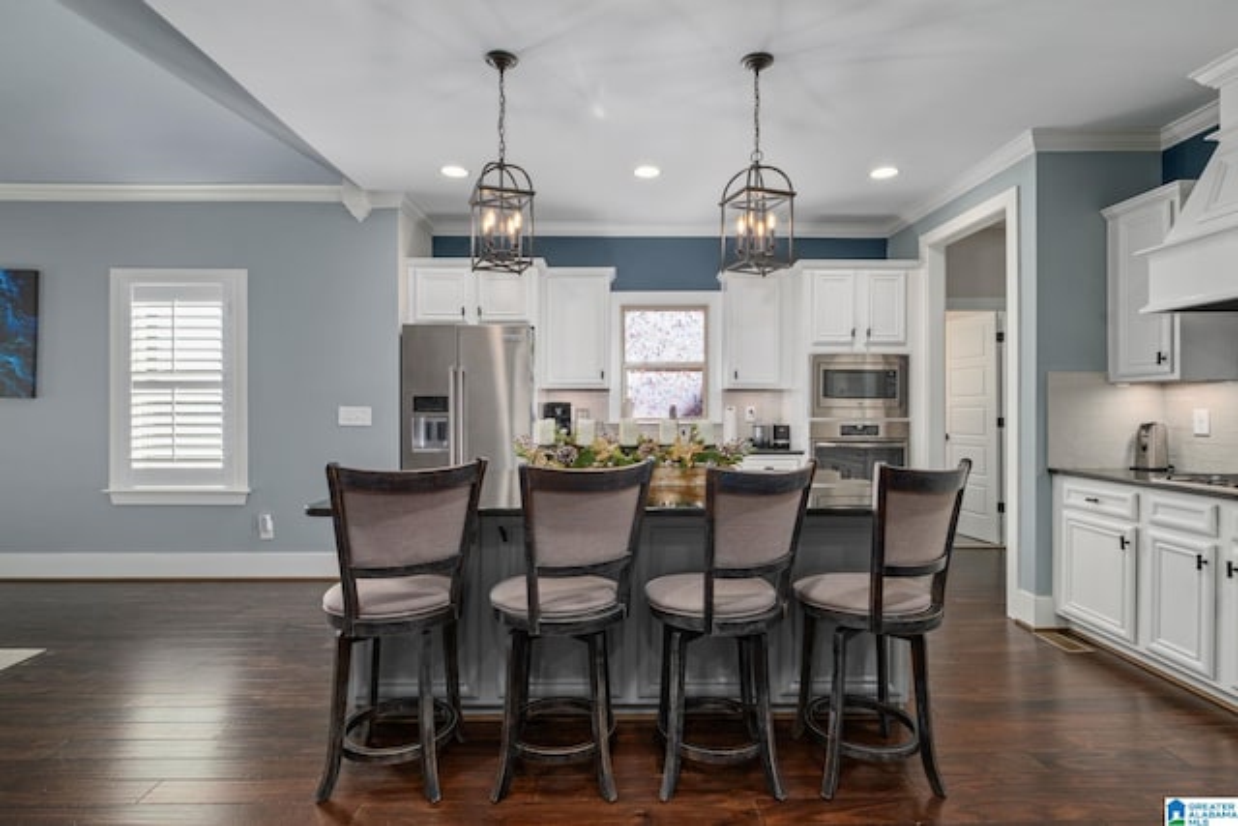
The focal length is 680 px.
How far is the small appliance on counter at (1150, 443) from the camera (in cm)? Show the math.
Edge pixels: (1150, 421), (1150, 471)
True size: about 26.8 cm
Apparent size = 471 - 421 = 50 px
Depth = focal length * true size / apparent size = 680 * 26.8 / 50 = 364.5 cm
